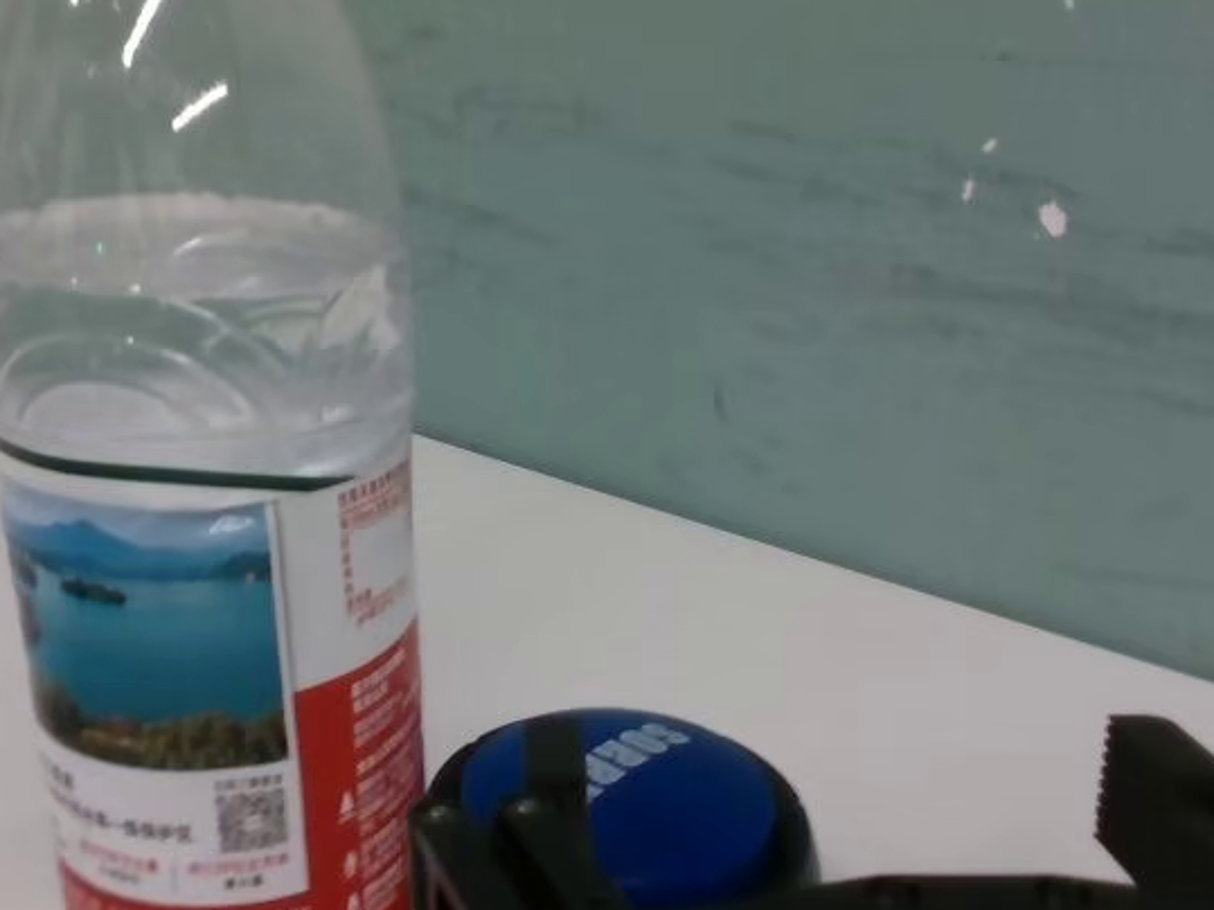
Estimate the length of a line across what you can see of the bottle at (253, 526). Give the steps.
True span ~ 5.8 cm
Edge pixels: (7, 535), (408, 521)
Span in the image = sqrt((408 - 7)**2 + (535 - 521)**2) = 401 px
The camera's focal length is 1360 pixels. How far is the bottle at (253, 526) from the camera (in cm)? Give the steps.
Distance = focal length * true span / span in the image = 1360 * 5.8 / 401 = 19.7 cm
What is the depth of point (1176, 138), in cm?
36.7
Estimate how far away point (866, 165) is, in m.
0.43
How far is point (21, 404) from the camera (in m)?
0.19
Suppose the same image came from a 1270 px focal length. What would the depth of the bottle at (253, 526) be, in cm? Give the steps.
Distance = focal length * true span / span in the image = 1270 * 5.8 / 401 = 18.4 cm
